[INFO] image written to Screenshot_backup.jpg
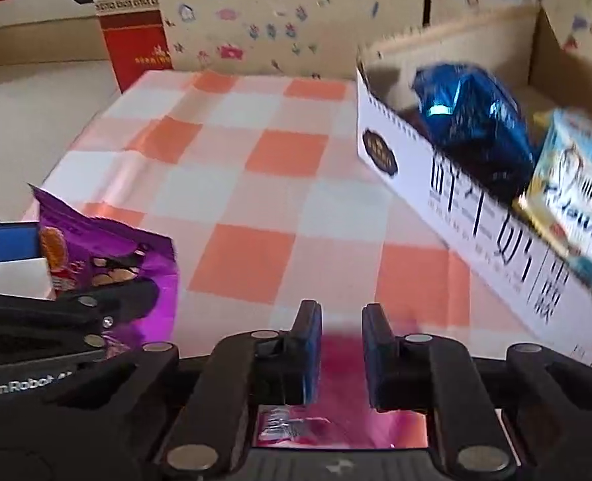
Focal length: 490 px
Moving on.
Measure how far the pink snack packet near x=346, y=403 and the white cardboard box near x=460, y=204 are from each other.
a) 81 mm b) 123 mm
b
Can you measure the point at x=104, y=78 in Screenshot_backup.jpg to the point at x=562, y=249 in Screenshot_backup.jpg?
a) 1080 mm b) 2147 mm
a
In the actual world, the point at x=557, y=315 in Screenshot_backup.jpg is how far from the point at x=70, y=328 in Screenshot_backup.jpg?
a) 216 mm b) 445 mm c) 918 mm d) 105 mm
a
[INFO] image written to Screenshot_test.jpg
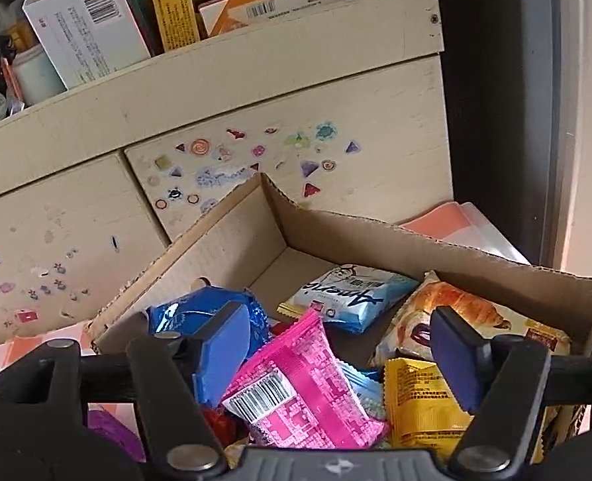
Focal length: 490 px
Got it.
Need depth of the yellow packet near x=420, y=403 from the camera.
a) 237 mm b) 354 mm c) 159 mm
a
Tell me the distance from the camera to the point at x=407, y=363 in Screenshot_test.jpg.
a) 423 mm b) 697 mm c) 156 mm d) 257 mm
d
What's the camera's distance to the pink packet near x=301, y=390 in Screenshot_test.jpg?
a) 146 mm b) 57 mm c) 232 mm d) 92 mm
c
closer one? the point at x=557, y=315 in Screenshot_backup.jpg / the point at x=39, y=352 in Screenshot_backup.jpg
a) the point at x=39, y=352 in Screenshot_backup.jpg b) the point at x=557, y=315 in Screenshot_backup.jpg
a
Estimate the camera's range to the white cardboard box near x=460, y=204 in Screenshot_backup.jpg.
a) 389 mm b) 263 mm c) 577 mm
b
